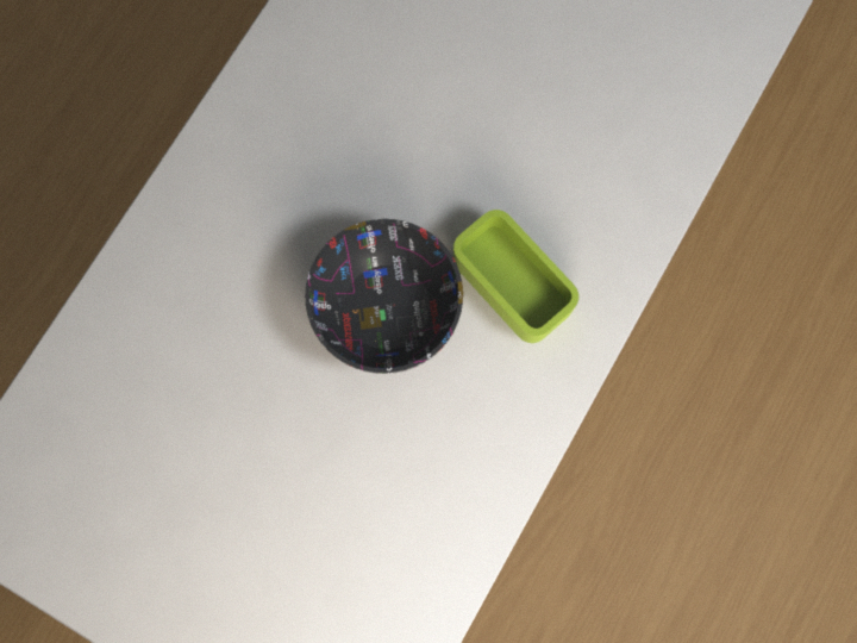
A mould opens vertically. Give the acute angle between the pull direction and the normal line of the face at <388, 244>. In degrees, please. 55
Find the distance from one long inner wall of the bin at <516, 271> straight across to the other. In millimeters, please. 58
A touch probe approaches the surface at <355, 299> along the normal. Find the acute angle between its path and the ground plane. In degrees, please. 90
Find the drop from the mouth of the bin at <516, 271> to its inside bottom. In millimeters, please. 37
